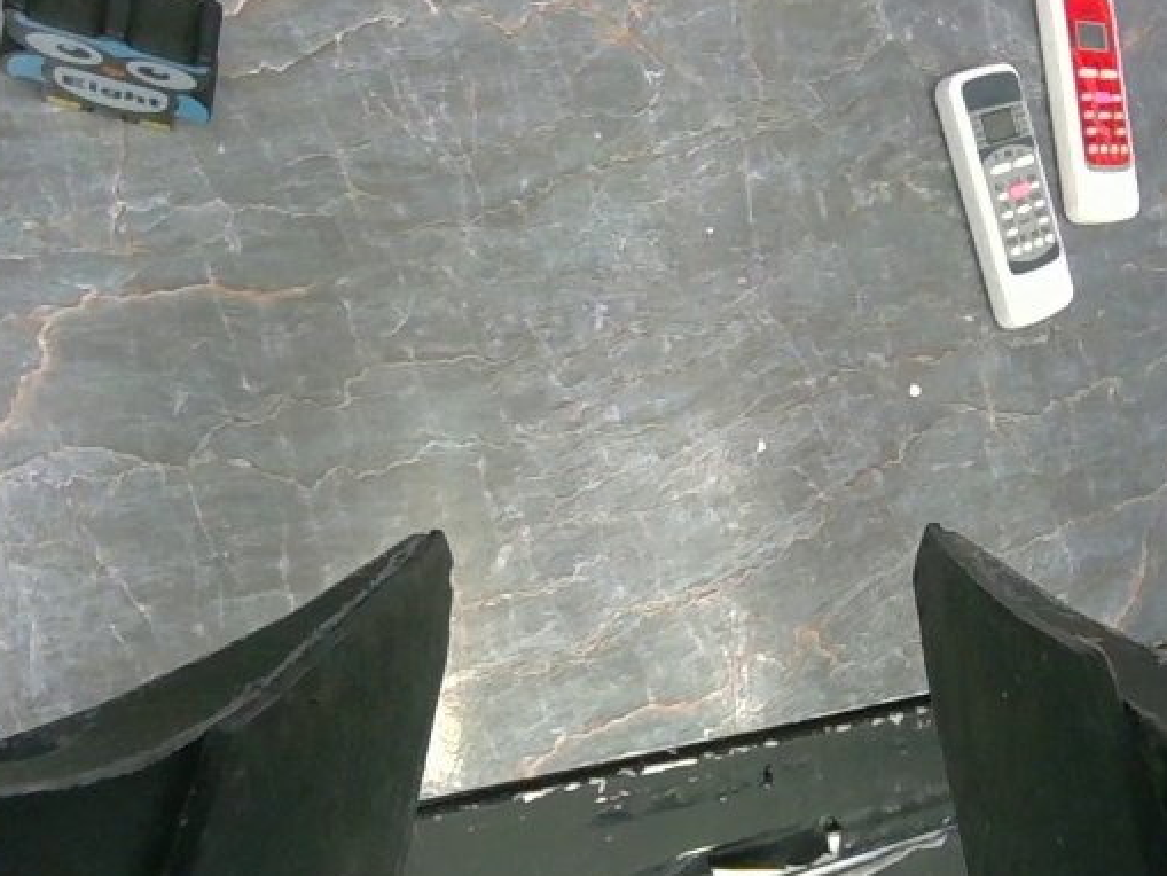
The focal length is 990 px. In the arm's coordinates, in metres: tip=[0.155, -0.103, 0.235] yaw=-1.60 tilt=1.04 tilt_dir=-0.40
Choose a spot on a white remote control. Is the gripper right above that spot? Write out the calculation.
White remote control: at (984, 104)
Where the gripper would land: (348, 523)
Gap right in the image ≈ 0.307 m
Gap up in the image ≈ 0.207 m
Image right, in the arm's axes = (cos(yaw), sin(yaw)) = (cos(-1.60), sin(-1.60)) = (-0.029, -1.000)
Image up, in the arm's axes = (-sin(yaw), cos(yaw)) = (1.000, -0.029)
Move = gap right × image right + gap up × image up = 0.307 × (-0.029, -1.000) + 0.207 × (1.000, -0.029) = (0.198, -0.313) m
Target = tip + move = (0.155, -0.103) + (0.198, -0.313) = (0.353, -0.416) m
Length of the move = √(0.198² + (-0.313)²) = 0.370 m
Lined up (within 0.02 m)? 0.370 ≥ 0.02, so no
